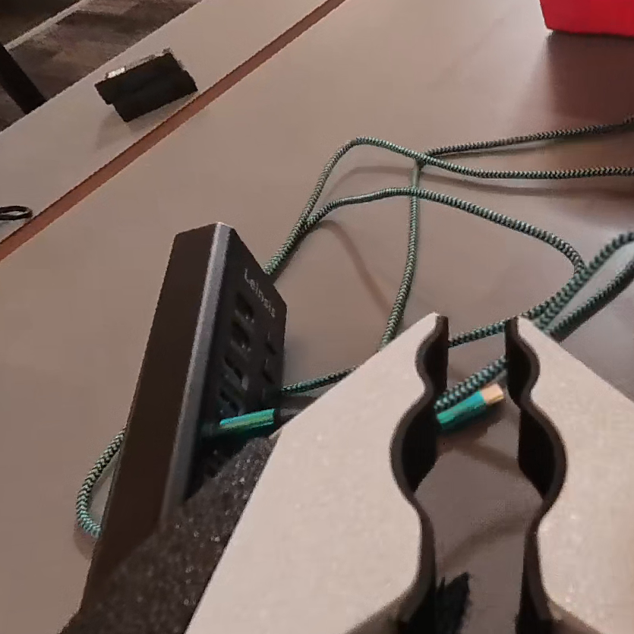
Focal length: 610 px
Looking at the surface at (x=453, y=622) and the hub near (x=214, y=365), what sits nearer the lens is the surface at (x=453, y=622).
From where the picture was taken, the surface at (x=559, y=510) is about 2.9 inches away.
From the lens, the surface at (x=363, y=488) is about 3.3 inches away.
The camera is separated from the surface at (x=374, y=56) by 17.1 inches.
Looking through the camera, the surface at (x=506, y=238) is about 10.3 inches away.
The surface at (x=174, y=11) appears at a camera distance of 130.7 inches.
